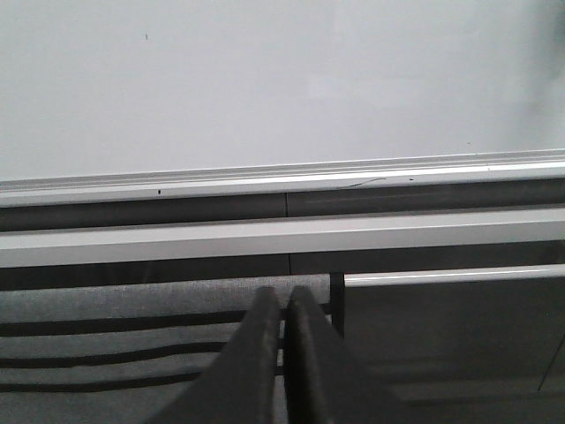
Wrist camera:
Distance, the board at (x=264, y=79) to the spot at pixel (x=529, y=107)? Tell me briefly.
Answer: Around 161 mm, point to point.
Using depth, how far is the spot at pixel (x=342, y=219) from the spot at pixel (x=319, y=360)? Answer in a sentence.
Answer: I get 248 mm.
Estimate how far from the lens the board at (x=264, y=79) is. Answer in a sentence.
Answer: I'd estimate 254 mm.
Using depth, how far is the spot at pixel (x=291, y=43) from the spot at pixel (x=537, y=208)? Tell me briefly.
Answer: About 218 mm.
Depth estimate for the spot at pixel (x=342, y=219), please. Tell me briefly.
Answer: Somewhere near 323 mm.
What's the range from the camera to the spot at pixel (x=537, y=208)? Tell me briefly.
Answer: Roughly 320 mm.
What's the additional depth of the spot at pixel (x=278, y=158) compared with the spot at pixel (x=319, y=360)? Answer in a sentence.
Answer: The spot at pixel (x=278, y=158) is farther by 208 mm.
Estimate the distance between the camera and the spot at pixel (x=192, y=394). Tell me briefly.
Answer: 67 mm from the camera.
